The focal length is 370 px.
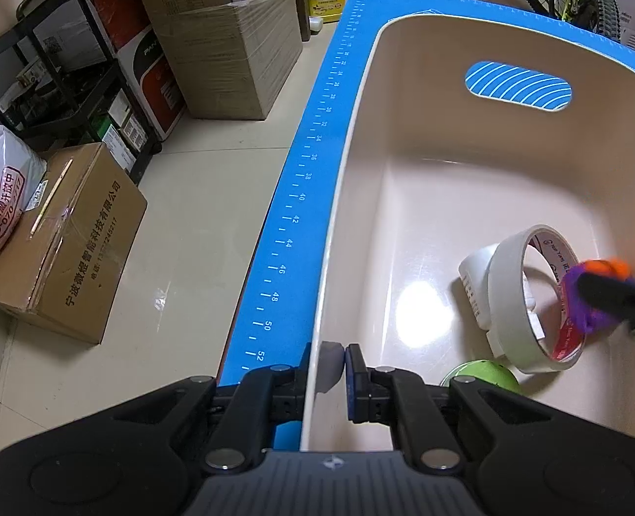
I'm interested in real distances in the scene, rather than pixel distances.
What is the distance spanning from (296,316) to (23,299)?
0.618 meters

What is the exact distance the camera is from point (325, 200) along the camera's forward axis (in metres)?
0.263

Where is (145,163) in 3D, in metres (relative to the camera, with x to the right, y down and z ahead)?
(-0.490, -0.268, 0.938)

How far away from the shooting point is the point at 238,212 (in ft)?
2.762

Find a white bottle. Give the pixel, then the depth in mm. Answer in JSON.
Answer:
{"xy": [479, 283], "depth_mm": 191}

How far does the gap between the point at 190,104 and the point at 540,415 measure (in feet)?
3.629

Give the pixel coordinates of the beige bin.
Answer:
(359,150)

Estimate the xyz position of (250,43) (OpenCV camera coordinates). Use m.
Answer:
(-0.168, -0.521, 0.772)

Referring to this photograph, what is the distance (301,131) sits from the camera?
11.78 inches

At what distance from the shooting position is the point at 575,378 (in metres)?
0.181

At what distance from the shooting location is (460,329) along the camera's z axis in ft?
0.685

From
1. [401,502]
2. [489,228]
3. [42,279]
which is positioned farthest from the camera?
[42,279]

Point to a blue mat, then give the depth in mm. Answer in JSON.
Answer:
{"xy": [295, 219], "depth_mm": 259}

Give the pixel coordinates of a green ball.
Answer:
(480, 372)

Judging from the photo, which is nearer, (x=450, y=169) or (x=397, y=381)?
(x=397, y=381)

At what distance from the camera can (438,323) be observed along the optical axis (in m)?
0.213

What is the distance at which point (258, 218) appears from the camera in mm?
829

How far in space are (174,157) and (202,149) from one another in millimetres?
88

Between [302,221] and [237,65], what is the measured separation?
742 millimetres

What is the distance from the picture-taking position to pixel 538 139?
0.763 ft

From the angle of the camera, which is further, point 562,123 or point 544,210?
point 544,210
